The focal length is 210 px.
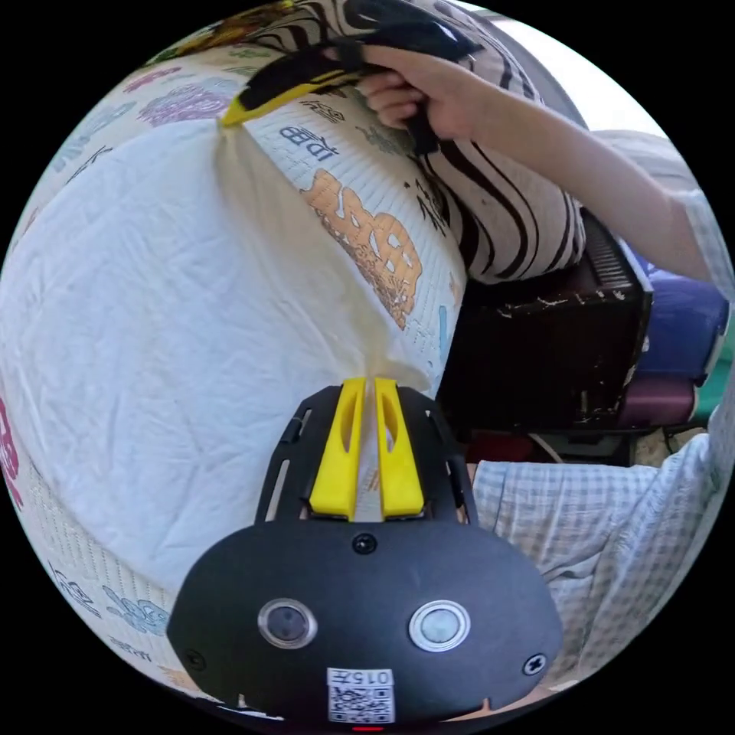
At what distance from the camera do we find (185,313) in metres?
0.067

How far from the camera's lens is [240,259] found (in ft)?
0.269

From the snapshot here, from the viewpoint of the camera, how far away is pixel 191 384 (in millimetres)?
71

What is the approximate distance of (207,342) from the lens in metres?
0.076

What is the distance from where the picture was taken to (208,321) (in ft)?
0.248

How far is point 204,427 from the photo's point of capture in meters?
0.078

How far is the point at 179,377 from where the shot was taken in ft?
0.219
